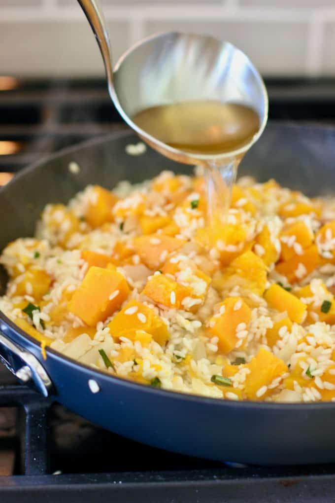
The breadth of the butternut squash cube at (99,295) is about 22 mm.
